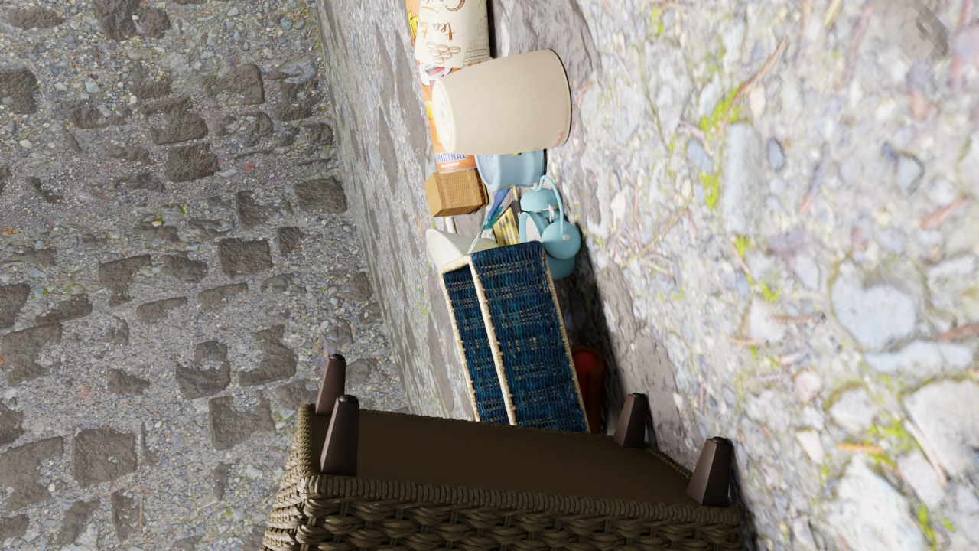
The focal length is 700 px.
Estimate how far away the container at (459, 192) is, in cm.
95.0
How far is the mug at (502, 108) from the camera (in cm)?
62.2
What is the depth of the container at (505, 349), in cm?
66.3
